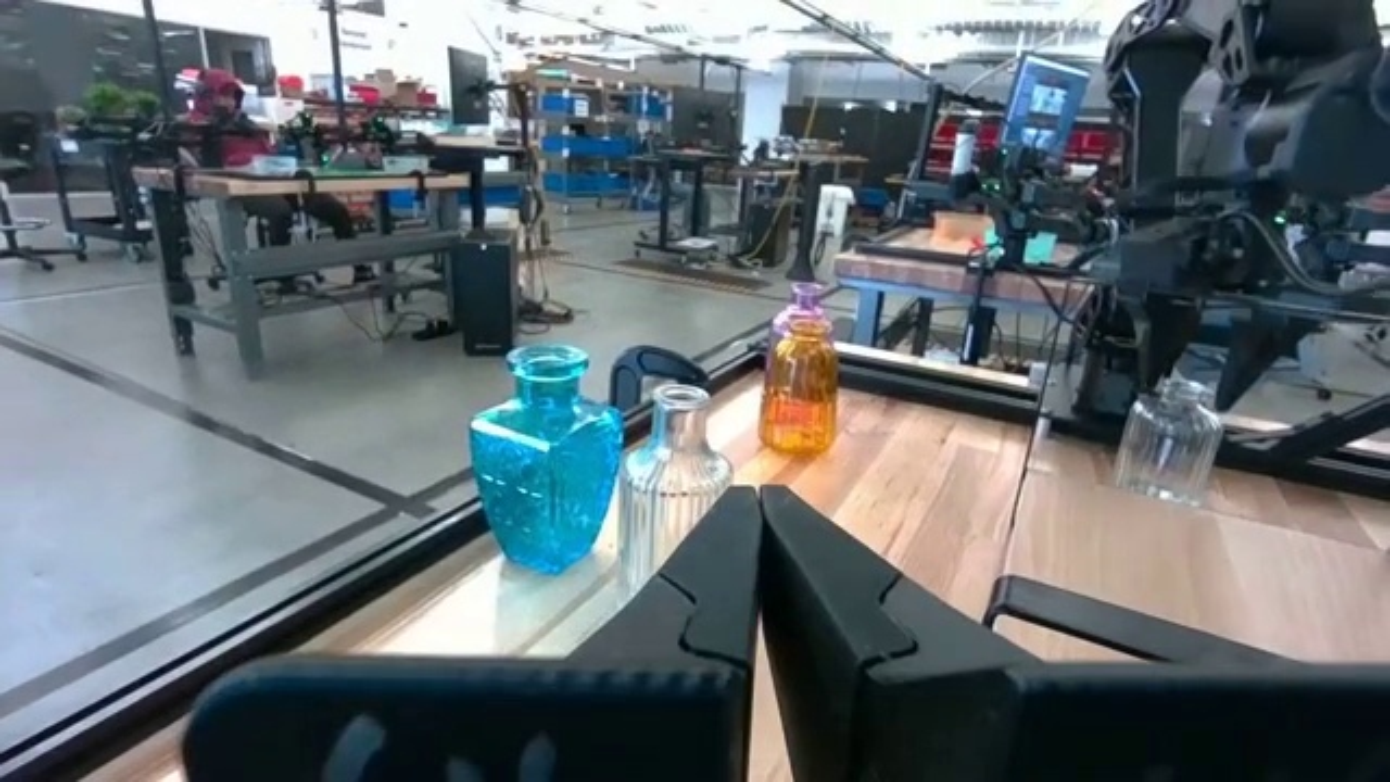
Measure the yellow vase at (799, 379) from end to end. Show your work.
Physical span ≈ 11.2 cm
Endpoints: (799, 320), (799, 452)
Span in the image = 452 − 320 = 132 px
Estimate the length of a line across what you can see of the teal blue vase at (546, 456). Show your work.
Physical span ≈ 13.3 cm
Endpoints: (546, 346), (546, 572)
Span in the image = 572 − 346 = 226 px
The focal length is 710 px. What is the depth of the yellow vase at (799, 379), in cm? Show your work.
Depth = focal length × physical span ÷ span in the image = 710 × 11.2 ÷ 132 = 60.2 cm
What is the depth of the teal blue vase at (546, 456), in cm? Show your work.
Depth = focal length × physical span ÷ span in the image = 710 × 13.3 ÷ 226 = 41.8 cm
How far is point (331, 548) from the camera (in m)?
2.060
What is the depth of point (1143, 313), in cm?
55.3
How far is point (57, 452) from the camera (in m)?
2.507
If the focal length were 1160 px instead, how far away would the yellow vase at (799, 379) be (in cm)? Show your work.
Depth = focal length × physical span ÷ span in the image = 1160 × 11.2 ÷ 132 = 98.4 cm
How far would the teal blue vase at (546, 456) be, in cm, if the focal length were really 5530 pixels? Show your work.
Depth = focal length × physical span ÷ span in the image = 5530 × 13.3 ÷ 226 = 325.4 cm
